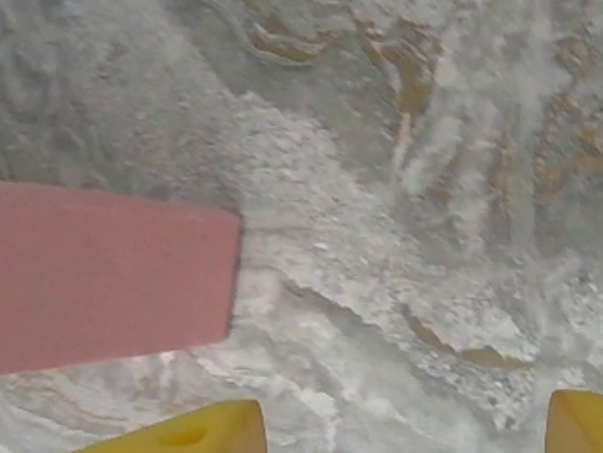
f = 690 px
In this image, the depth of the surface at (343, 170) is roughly 21.4 centimetres.
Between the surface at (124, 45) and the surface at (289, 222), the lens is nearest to the surface at (289, 222).
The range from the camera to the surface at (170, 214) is 20.4 centimetres.
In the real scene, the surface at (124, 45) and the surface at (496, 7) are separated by 14.4 centimetres, point to point.
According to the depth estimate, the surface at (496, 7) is 19.1 centimetres from the camera.
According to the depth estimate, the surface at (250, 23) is 23.7 centimetres from the camera.
